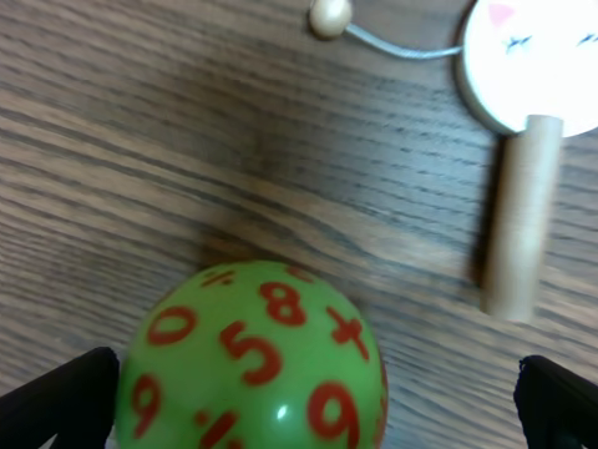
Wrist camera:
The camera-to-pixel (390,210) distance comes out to 13 cm.
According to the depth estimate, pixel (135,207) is 13 cm from the camera.
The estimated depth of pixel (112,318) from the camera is 14 cm.
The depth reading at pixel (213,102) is 13 cm.
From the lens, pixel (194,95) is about 13 cm away.
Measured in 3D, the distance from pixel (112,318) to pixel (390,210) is 10 cm.
